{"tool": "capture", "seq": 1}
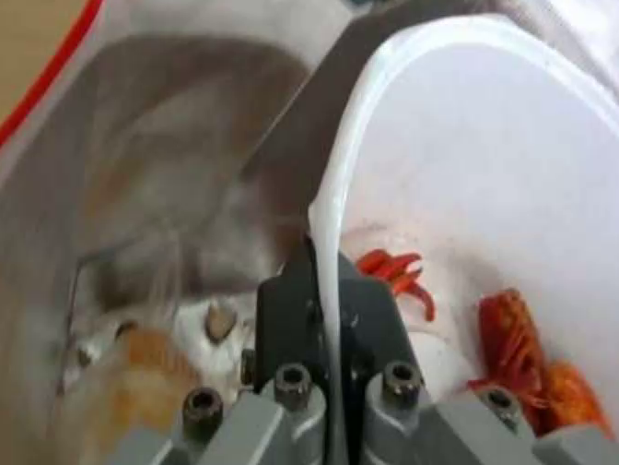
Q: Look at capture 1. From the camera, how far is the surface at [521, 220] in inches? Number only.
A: 9
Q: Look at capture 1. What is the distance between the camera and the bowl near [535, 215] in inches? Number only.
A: 9
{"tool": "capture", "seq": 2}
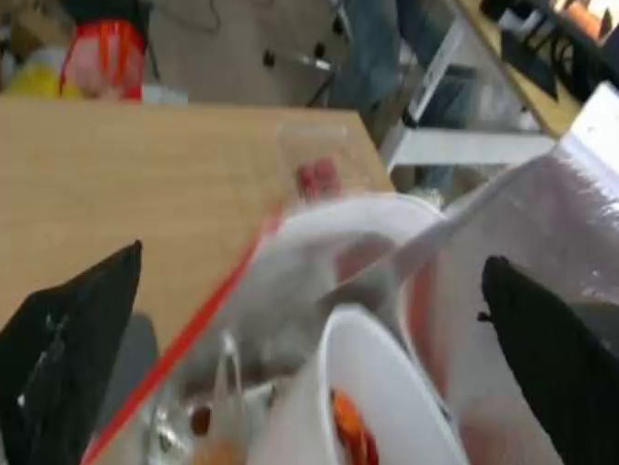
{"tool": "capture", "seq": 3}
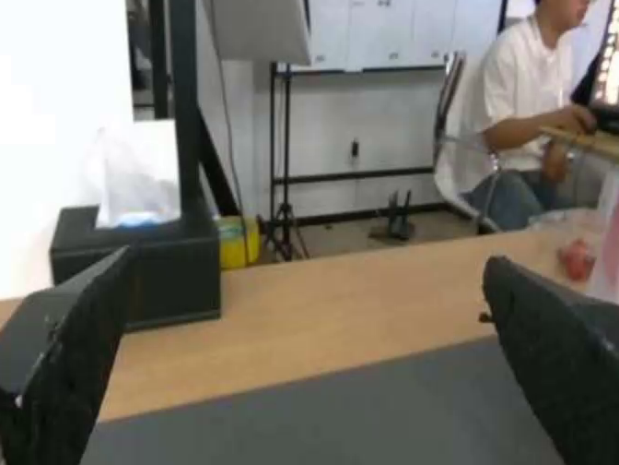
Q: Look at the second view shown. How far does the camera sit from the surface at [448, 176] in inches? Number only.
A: 83
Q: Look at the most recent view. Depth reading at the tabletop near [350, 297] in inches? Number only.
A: 27
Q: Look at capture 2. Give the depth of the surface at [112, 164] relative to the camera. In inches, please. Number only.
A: 21
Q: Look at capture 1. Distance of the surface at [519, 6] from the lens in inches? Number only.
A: 8
